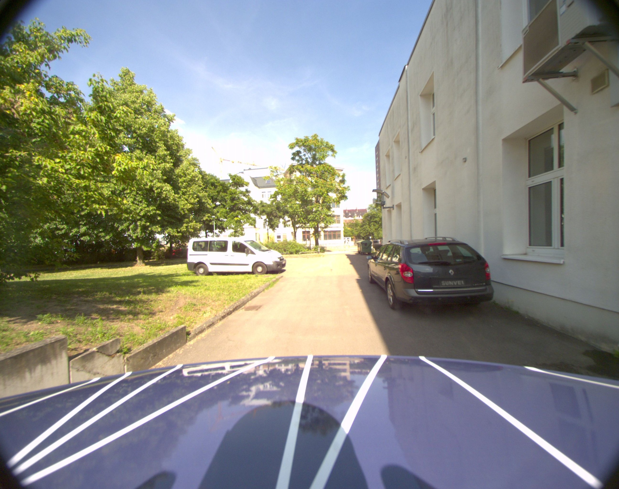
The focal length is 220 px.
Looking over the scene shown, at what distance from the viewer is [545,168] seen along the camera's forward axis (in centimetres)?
420

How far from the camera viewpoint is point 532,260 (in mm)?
4065

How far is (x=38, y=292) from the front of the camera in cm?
554

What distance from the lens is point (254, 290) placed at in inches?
284

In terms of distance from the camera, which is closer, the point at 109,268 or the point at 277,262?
the point at 277,262

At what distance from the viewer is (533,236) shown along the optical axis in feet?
13.6

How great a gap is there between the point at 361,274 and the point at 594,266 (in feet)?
24.7

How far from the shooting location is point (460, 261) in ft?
14.9

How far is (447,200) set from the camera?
246 inches

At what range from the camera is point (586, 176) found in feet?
9.07

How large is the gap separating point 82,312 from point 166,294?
91.9 inches

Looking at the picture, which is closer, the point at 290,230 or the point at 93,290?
the point at 93,290

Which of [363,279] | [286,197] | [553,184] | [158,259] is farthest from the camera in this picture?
[286,197]

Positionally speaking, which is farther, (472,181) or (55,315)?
(472,181)

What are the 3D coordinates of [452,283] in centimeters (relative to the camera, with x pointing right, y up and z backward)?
(238, -61, -364)

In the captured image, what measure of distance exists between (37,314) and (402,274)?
628cm

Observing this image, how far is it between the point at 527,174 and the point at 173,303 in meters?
8.07

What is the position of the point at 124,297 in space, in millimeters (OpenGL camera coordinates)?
(-4732, -1275, -5532)

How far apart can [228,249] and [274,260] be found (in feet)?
7.47

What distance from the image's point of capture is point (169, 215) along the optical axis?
15.6 m

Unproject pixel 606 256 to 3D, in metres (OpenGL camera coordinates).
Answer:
(3.52, -0.12, -2.59)

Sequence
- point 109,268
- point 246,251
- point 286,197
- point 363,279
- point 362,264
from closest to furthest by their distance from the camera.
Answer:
point 363,279, point 246,251, point 362,264, point 109,268, point 286,197

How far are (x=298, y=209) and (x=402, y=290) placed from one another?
2267cm
